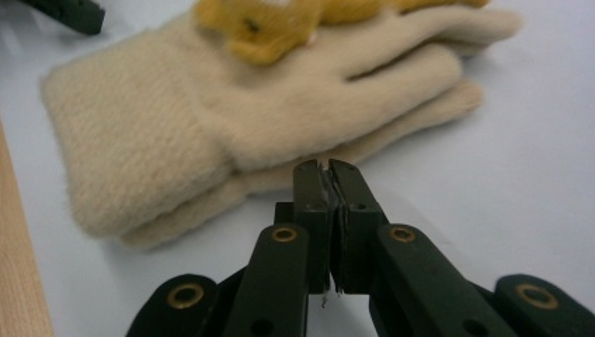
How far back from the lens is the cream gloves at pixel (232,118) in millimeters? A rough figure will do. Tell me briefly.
Looking through the camera, the cream gloves at pixel (232,118) is about 93mm away.
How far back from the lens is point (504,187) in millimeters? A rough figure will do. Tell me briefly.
Looking through the camera, point (504,187) is about 123mm away.
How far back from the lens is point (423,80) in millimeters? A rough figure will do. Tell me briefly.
Looking through the camera, point (423,80) is about 104mm away.
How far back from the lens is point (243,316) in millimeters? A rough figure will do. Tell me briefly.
Looking through the camera, point (243,316) is about 47mm away.
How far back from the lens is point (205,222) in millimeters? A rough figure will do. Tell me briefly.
Looking through the camera, point (205,222) is about 124mm away.
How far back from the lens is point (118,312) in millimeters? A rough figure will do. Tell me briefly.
Looking through the camera, point (118,312) is about 115mm away.
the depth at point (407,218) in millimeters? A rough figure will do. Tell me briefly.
Measured from the camera, point (407,218) is 121mm away.
